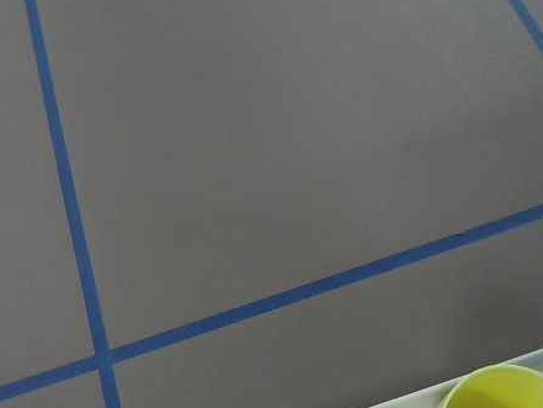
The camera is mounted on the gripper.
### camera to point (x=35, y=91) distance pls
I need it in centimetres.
48

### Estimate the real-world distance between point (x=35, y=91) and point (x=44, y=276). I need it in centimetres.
16

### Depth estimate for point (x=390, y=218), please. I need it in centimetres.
42

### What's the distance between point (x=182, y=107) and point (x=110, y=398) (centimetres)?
23

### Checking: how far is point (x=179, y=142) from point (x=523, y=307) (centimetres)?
28

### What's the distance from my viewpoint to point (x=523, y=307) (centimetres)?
39

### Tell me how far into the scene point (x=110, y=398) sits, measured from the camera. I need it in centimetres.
38

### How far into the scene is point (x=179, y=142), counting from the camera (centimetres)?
45

